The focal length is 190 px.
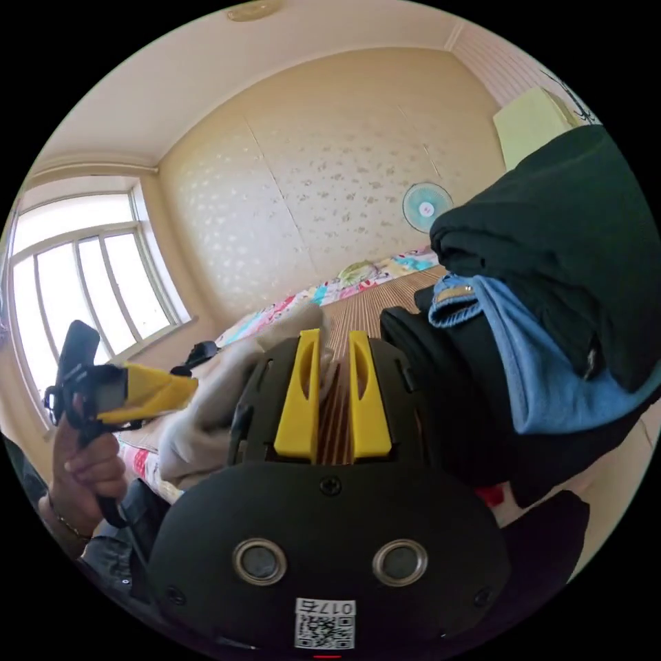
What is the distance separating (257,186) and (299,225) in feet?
2.240

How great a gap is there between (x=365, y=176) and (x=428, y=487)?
2214 millimetres

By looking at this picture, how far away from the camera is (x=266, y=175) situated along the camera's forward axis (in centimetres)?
156.9

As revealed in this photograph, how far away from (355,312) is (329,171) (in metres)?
1.717

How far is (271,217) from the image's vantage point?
5.852 ft

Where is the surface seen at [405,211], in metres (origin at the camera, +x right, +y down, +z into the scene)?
(0.644, -1.111, 1.421)

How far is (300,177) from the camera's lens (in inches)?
61.87

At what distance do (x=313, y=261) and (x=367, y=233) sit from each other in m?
0.626

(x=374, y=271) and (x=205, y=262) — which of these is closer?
(x=374, y=271)

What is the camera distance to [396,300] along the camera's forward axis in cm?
74.0

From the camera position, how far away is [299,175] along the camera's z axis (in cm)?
156.2

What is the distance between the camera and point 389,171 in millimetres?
1441

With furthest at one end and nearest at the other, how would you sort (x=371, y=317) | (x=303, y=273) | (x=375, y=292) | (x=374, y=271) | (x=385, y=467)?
(x=303, y=273), (x=374, y=271), (x=375, y=292), (x=371, y=317), (x=385, y=467)

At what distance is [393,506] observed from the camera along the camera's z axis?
3.9 centimetres

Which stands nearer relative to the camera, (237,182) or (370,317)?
(370,317)

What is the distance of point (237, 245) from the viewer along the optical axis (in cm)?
195.0

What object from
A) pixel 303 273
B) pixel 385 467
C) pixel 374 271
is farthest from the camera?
pixel 303 273

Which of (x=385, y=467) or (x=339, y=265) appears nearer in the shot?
(x=385, y=467)

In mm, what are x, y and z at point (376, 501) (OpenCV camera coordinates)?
(12, 44, 41)

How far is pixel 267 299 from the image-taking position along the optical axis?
2.194 m

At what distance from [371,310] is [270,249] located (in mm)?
1694

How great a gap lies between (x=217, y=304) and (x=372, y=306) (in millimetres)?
2310

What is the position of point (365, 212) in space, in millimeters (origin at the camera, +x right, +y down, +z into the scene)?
(328, -1244, 1668)
